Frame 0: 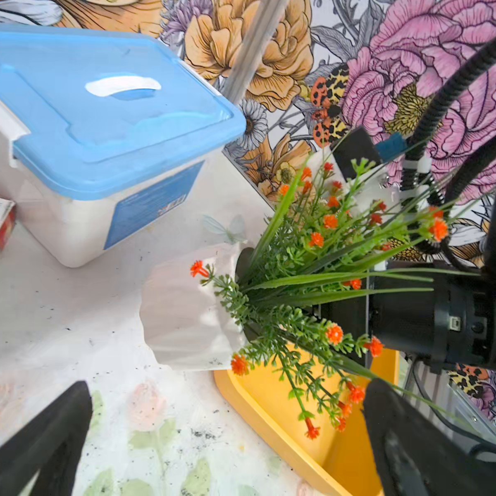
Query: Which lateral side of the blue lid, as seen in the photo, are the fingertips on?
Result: Right
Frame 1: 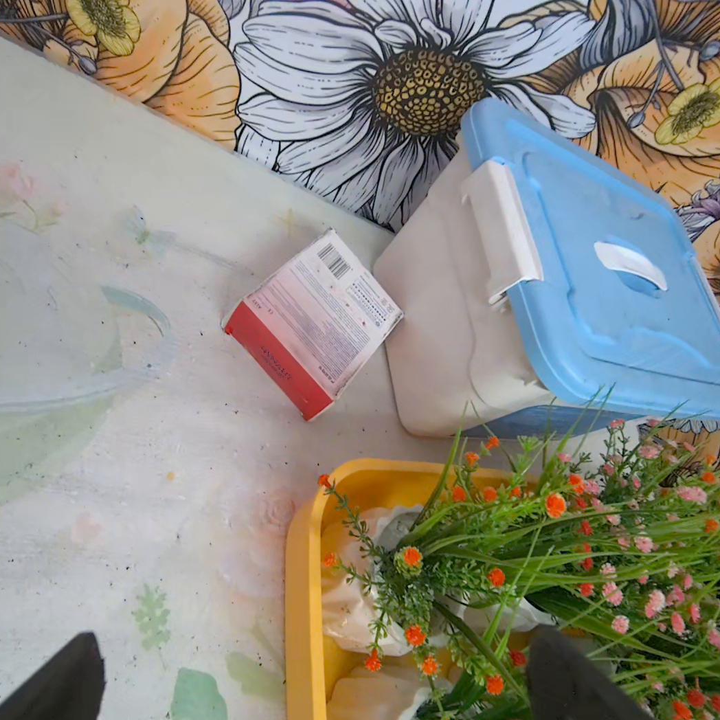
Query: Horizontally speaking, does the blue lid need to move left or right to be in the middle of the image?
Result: Left
